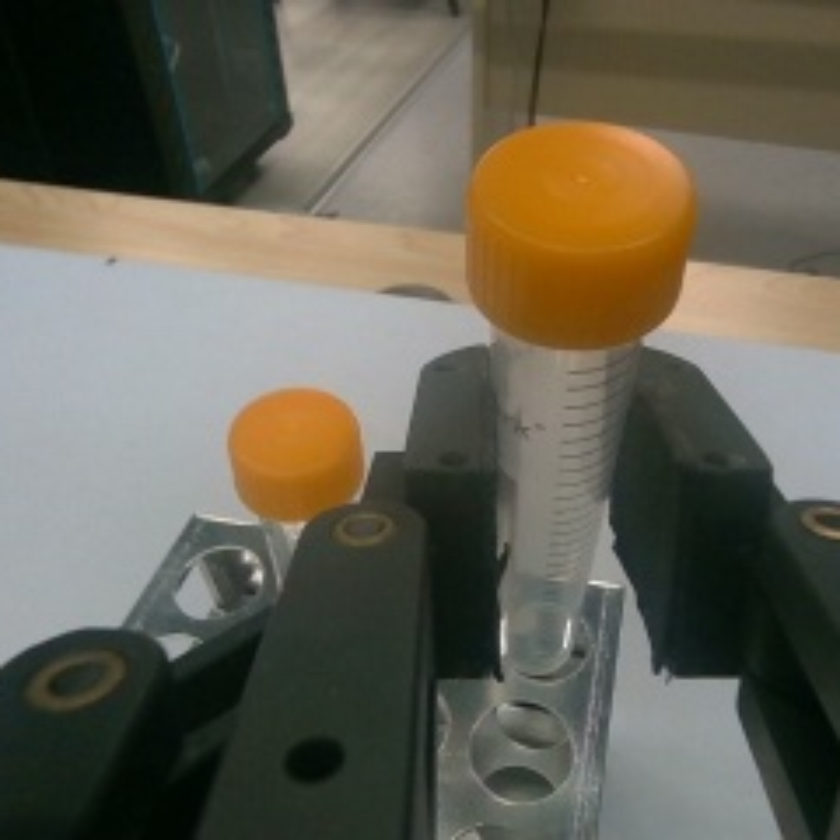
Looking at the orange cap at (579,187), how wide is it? 0.017 meters wide.
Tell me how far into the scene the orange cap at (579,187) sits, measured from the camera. Around 0.059 meters.
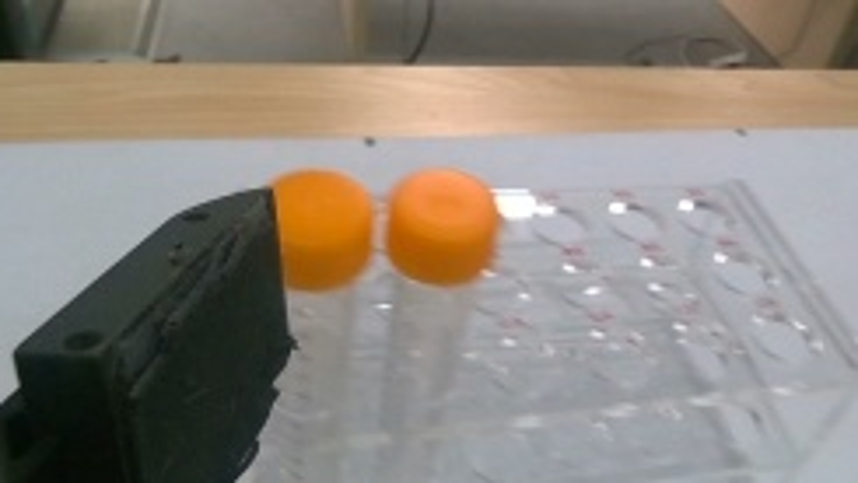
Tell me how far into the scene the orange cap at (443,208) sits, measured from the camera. Around 0.136 meters.
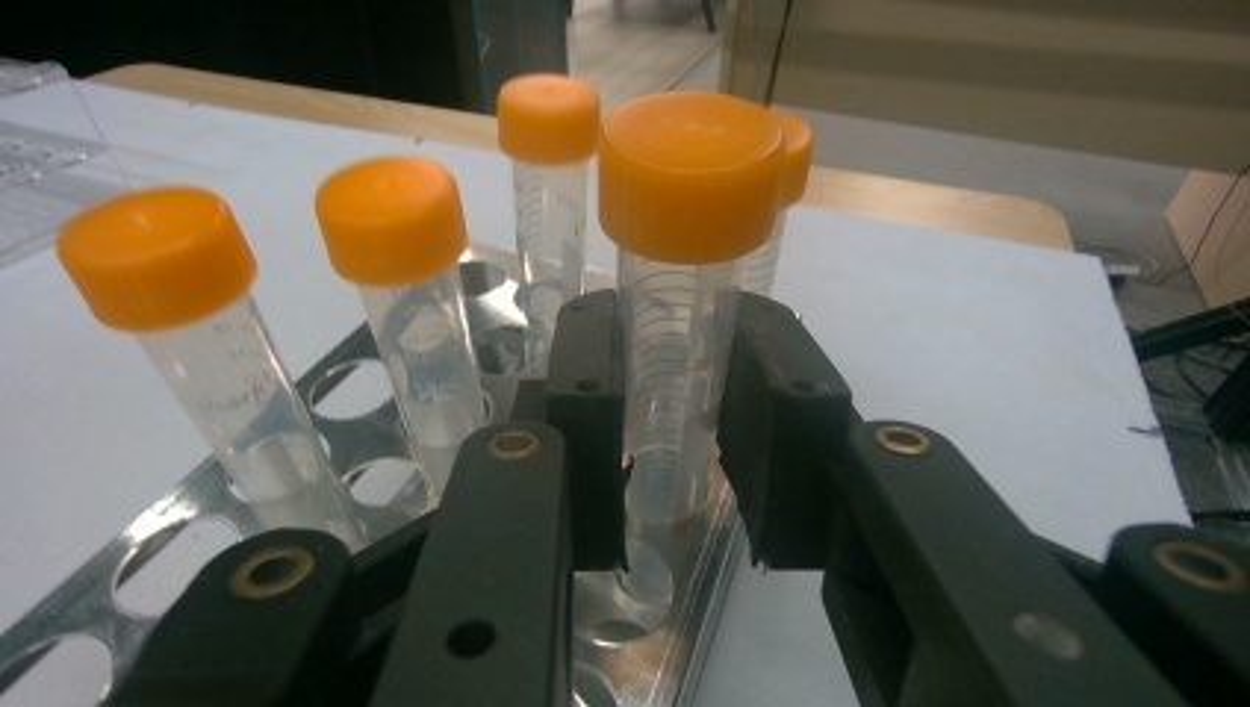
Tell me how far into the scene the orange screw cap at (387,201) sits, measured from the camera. Around 0.091 meters.
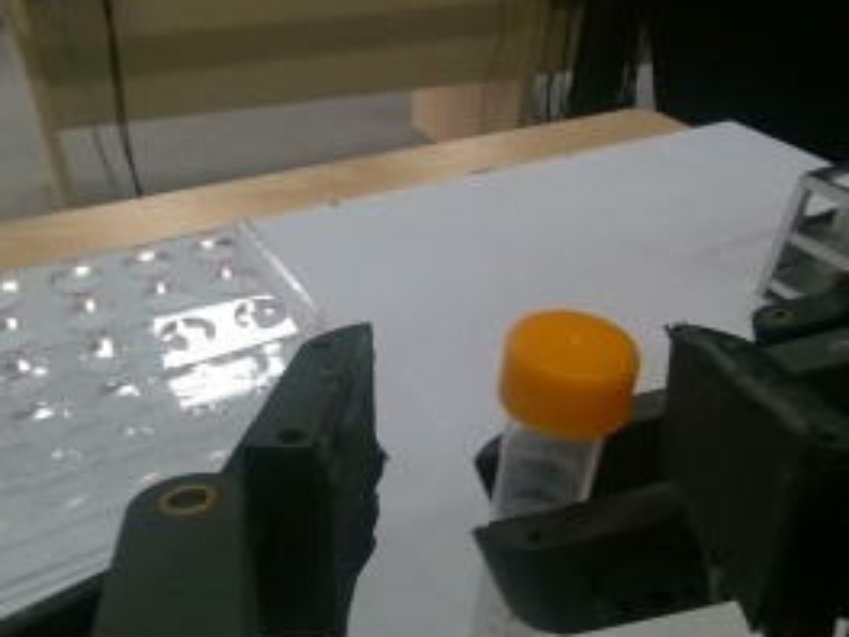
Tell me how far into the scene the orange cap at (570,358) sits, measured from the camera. Around 0.108 meters.
